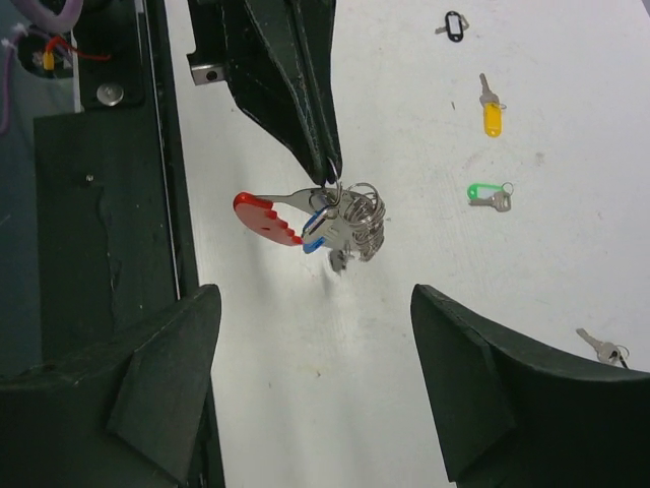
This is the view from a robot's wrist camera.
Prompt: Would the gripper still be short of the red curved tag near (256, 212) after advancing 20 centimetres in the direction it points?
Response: No

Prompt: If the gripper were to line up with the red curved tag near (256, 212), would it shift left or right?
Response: Left

